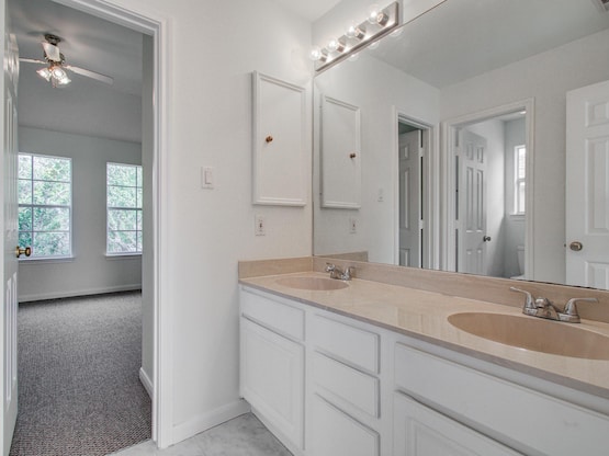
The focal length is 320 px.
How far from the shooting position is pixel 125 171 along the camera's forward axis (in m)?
5.24

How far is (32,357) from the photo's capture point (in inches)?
101

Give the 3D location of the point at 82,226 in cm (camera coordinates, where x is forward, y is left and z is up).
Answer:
(482, 337, 2)

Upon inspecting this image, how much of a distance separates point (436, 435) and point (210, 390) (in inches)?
50.1

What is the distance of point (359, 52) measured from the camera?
6.40 ft

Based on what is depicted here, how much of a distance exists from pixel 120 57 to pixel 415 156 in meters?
3.38

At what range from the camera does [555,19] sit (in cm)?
121

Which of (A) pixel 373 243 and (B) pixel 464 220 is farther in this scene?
(A) pixel 373 243

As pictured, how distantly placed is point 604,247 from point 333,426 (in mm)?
1160

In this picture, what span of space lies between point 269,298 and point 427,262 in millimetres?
813

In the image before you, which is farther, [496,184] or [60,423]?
[60,423]

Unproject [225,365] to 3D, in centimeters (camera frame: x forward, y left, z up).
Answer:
(182, 45, -78)

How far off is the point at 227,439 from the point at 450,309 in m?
1.31

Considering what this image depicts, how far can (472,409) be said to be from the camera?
0.83 m

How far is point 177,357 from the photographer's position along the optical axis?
1644 millimetres

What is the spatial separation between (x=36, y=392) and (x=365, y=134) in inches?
105

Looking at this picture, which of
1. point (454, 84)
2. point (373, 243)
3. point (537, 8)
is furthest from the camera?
point (373, 243)

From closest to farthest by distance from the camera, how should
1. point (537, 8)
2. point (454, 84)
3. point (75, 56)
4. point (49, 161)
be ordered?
point (537, 8)
point (454, 84)
point (75, 56)
point (49, 161)

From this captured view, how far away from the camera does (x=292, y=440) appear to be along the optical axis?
57.6 inches

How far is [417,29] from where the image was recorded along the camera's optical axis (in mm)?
1662

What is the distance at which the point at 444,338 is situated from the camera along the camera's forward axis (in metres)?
0.90

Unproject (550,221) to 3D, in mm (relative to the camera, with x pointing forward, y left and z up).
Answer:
(1227, -929, 23)

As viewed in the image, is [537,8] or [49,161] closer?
[537,8]
